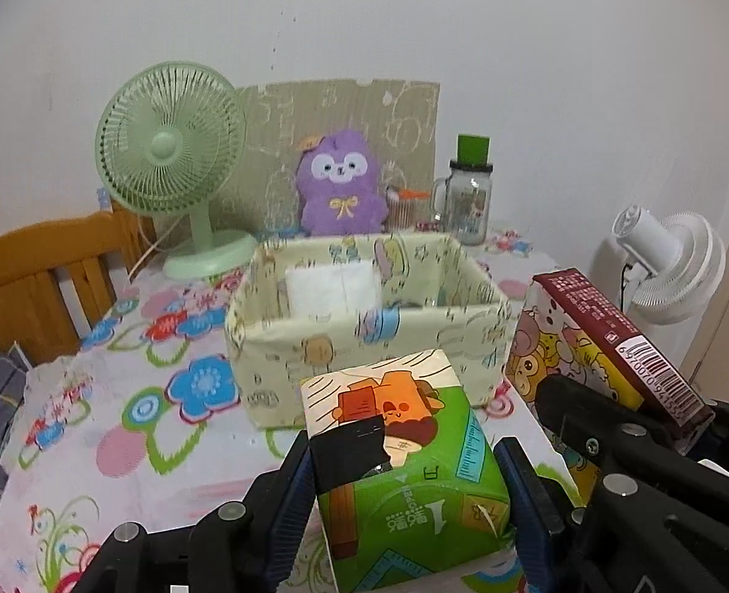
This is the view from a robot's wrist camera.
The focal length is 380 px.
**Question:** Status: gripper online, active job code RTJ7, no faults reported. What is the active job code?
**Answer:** RTJ7

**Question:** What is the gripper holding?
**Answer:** A green cartoon-printed soft pack

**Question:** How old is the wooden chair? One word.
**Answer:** Unknown

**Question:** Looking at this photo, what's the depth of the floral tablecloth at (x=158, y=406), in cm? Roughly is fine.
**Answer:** 30 cm

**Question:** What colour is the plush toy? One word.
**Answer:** Purple

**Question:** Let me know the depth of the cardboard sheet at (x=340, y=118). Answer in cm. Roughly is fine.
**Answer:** 64 cm

